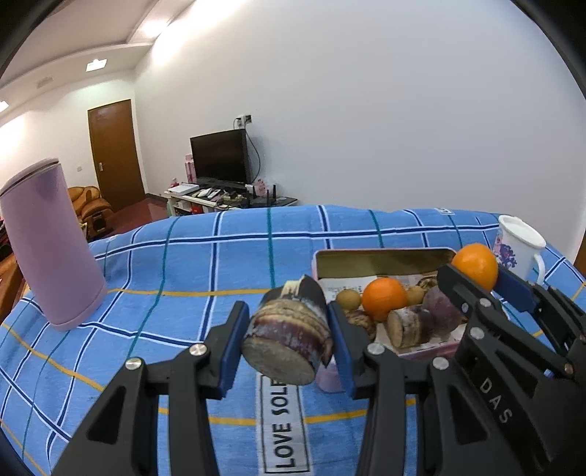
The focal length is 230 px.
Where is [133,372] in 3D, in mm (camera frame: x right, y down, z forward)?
(-55, 43, 57)

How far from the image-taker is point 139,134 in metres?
3.072

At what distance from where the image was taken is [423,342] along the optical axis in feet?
0.548

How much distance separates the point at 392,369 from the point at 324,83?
151.4 cm

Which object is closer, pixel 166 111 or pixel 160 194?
pixel 166 111

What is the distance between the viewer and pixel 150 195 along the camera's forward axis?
3619 mm

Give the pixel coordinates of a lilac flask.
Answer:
[51, 252]

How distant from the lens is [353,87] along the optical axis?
1013 millimetres

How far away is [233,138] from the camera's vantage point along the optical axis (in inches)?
61.41

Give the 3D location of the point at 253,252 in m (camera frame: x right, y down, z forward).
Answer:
(-0.044, 0.003, 0.302)

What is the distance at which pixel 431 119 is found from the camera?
84.2cm

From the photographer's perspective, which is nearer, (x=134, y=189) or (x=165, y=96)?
(x=165, y=96)

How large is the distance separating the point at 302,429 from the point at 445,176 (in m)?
1.287

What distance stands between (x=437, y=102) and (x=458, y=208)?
593 millimetres

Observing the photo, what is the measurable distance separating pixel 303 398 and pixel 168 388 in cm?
13.1

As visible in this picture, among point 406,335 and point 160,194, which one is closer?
point 406,335

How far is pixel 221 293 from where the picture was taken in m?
0.270

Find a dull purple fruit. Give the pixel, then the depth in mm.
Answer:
(441, 307), 172 mm

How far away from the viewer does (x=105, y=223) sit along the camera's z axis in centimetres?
239.0
